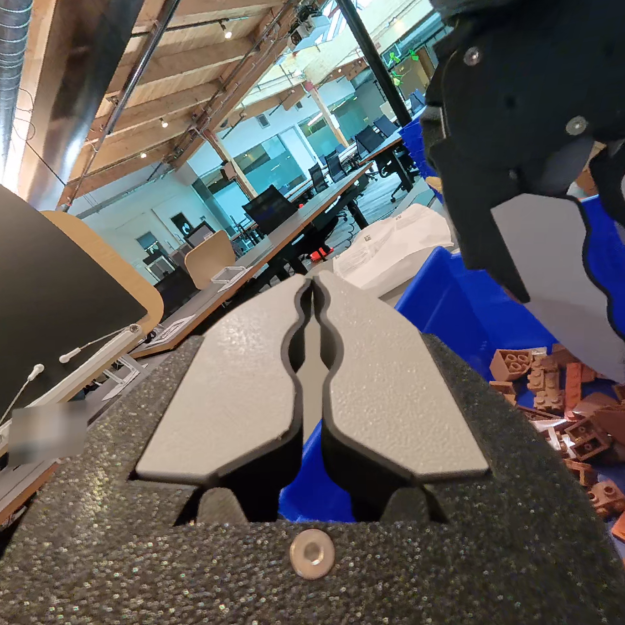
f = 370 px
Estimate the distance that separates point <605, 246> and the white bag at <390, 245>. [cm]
35.9 cm.

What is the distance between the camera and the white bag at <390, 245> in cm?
56.3 cm.

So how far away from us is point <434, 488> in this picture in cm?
6.2 cm.

